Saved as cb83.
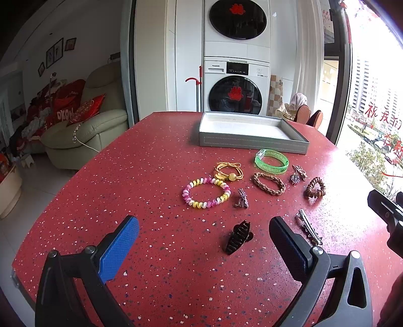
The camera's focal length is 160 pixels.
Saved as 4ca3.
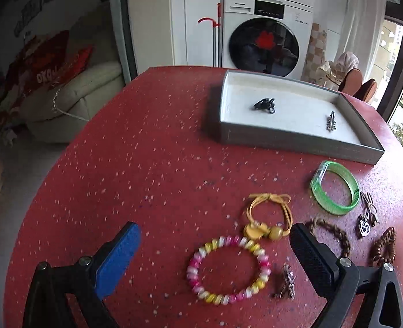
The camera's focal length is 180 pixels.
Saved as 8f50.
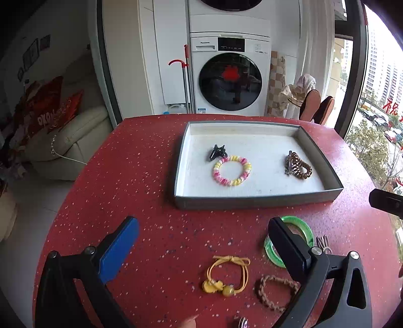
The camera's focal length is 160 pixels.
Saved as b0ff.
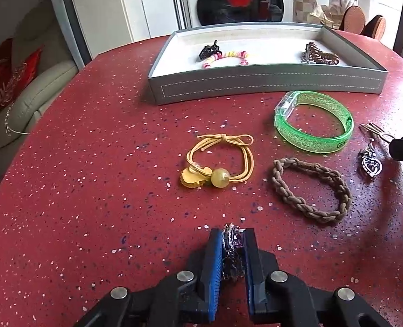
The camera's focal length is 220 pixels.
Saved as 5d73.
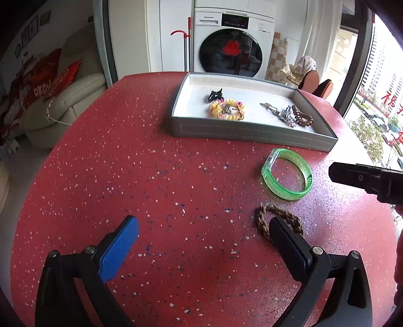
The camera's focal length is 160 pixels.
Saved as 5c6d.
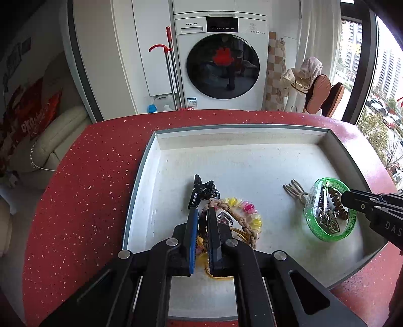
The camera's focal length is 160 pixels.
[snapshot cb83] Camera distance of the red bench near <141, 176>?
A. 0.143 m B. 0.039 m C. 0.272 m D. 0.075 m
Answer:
C
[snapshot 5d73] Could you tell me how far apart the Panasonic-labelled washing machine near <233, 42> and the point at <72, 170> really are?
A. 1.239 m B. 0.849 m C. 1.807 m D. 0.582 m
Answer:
A
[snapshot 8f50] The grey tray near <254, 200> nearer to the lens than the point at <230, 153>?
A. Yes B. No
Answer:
A
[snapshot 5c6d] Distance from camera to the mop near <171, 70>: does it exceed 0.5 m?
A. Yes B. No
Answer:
A
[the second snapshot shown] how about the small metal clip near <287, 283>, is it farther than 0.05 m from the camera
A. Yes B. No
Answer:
A
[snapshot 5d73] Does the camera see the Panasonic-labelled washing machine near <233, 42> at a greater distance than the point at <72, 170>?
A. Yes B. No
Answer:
A
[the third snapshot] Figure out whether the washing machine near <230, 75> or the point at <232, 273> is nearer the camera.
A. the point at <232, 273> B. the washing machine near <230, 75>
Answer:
A
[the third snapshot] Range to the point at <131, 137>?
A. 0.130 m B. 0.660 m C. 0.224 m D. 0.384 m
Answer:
D
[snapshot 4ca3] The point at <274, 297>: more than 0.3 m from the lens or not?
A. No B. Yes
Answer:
A
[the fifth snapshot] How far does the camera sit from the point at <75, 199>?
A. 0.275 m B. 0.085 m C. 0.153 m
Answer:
C
